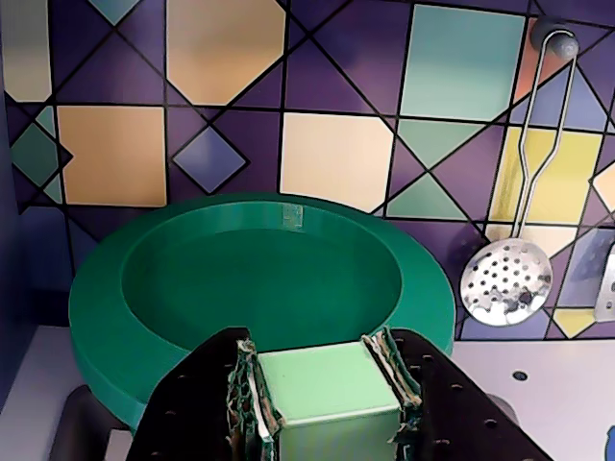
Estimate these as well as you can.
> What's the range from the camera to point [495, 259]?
0.366 m
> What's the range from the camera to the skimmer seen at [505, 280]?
0.368 m
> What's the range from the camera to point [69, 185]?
0.360 m
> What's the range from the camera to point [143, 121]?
0.342 m
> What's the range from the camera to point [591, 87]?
0.340 m
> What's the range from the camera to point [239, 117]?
0.342 m
